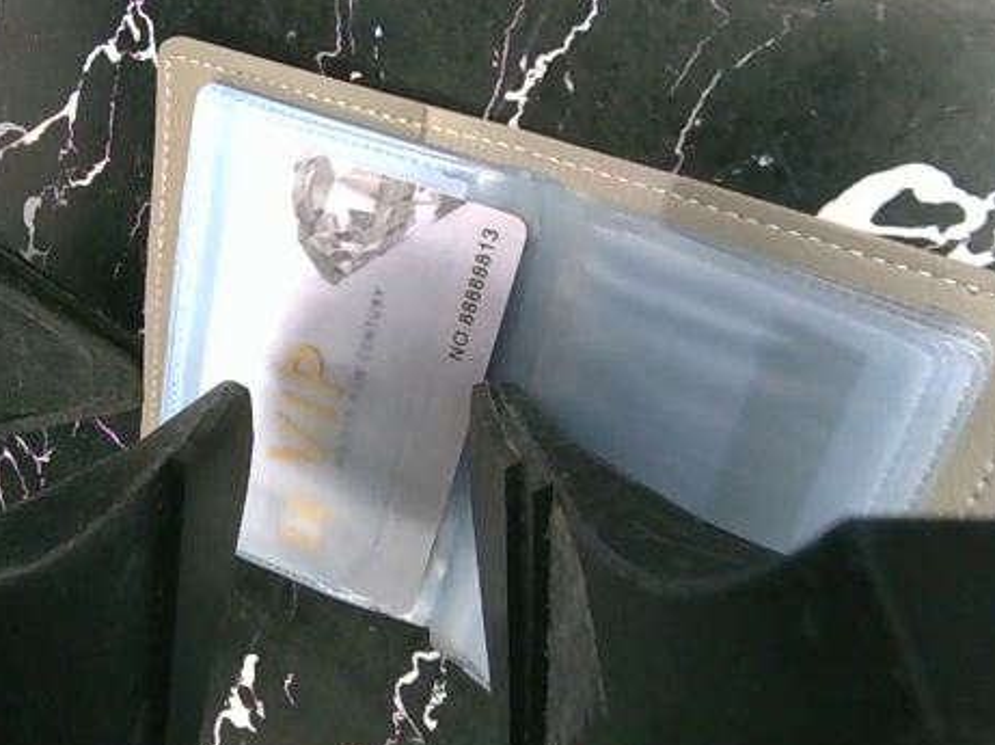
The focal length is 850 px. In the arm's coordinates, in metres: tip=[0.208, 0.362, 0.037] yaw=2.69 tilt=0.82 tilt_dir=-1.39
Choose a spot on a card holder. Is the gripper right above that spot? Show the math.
Card holder: pixel (788, 370)
Where the gripper would land: (377, 387)
Gap right in the image ≈ 0.068 m
Gap up in the image ≈ 0.016 m
Image right, in the arm's axes = (cos(yaw), sin(yaw)) = (cos(2.69), sin(2.69)) = (-0.900, 0.436)
Image up, in the arm's axes = (-sin(yaw), cos(yaw)) = (-0.436, -0.900)
Move = gap right × image right + gap up × image up = 0.068 × (-0.900, 0.436) + 0.016 × (-0.436, -0.900) = (-0.068, 0.015) m
Goal = tip + move = (0.208, 0.362) + (-0.068, 0.015) = (0.140, 0.377) m
Length of the move = √((-0.068)² + 0.015²) = 0.070 m
Lined up (within 0.02 m)? 0.070 ≥ 0.02, so no
